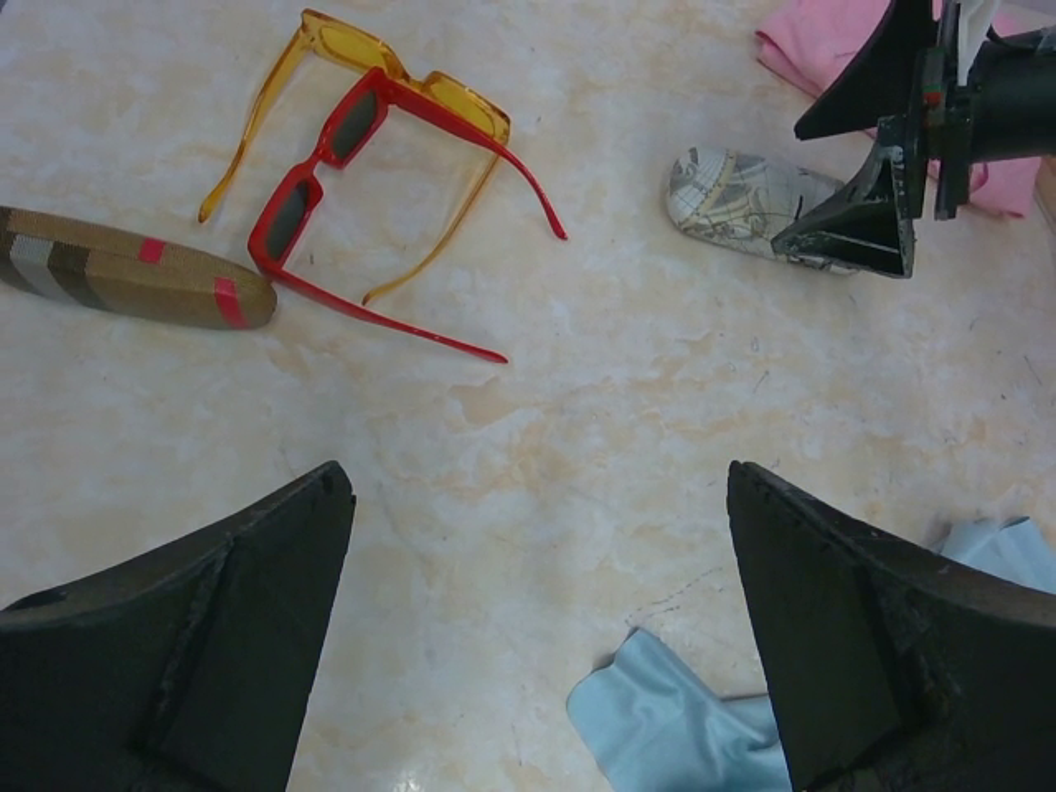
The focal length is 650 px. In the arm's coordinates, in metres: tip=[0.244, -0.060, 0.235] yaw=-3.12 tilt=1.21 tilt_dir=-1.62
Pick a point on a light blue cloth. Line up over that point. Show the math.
Light blue cloth: at (657, 733)
Where the gripper would land: (466, 562)
Gap right in the picture ≈ 0.106 m
Gap up in the picture ≈ -0.088 m
Picture right, in the arm's axes = (cos(yaw), sin(yaw)) = (cos(-3.12), sin(-3.12)) = (-1.000, -0.022)
Picture up, in the arm's axes = (-sin(yaw), cos(yaw)) = (0.022, -1.000)
Move = gap right × picture right + gap up × picture up = 0.106 × (-1.000, -0.022) + (-0.088) × (0.022, -1.000) = (-0.108, 0.086) m
New position = tip + move = (0.244, -0.060) + (-0.108, 0.086) = (0.136, 0.026) m
Distance to move = √((-0.108)² + 0.086²) = 0.138 m
Lined up already (within 0.02 m)? 0.138 ≥ 0.02, so no
